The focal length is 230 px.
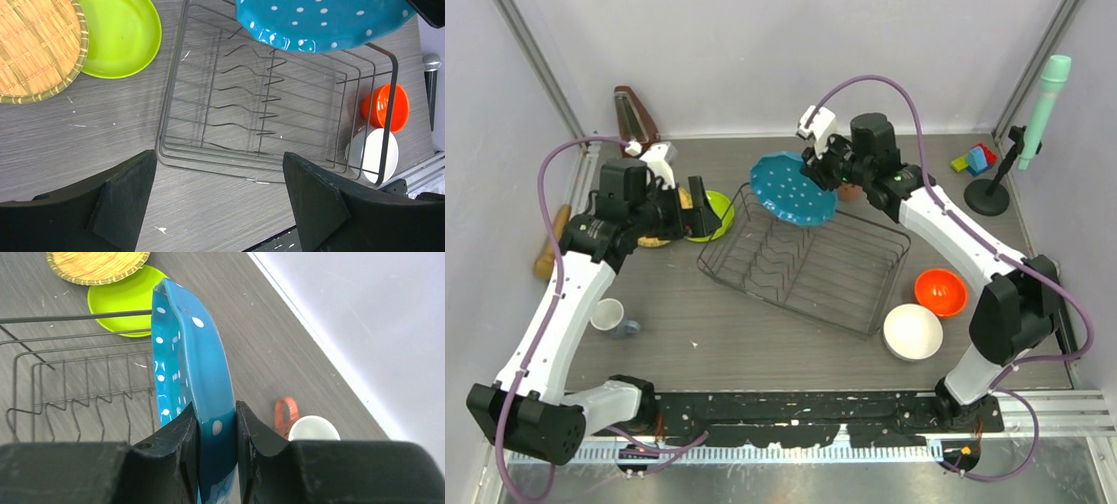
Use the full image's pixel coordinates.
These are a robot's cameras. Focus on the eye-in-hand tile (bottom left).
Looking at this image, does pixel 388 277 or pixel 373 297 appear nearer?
pixel 388 277

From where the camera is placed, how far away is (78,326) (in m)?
0.383

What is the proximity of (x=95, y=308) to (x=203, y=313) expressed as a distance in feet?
1.111

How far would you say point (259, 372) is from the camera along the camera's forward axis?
1.429 ft

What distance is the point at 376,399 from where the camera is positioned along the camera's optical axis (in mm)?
466

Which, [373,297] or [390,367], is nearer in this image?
[373,297]

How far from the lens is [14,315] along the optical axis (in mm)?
364

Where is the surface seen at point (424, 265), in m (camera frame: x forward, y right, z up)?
(0.303, 0.269, 0.152)

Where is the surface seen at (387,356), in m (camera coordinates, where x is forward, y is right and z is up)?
(0.403, 0.295, 0.041)

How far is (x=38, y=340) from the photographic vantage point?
0.346m

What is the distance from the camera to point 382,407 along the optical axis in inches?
18.21

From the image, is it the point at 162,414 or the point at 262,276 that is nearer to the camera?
the point at 162,414

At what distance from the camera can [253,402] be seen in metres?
0.416

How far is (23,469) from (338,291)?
1.585 feet

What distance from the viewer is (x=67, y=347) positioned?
1.211ft

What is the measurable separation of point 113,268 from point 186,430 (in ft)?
1.348

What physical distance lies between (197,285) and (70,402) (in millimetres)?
311
